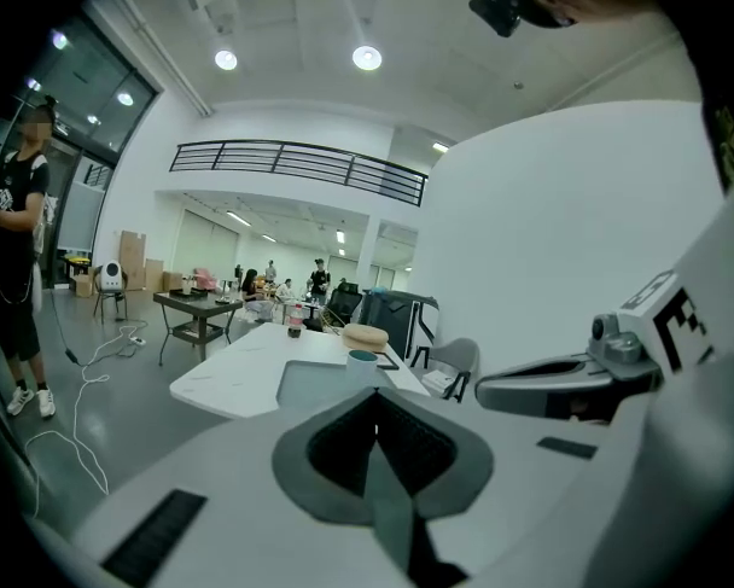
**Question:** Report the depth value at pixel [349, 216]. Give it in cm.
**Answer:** 360.7

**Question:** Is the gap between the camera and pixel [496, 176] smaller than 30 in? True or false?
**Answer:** false

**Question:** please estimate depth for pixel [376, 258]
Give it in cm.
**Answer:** 604.4

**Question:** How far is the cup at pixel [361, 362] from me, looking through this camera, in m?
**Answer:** 0.424

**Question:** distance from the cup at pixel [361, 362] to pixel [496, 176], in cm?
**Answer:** 205.7

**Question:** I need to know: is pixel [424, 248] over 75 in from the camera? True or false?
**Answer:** true

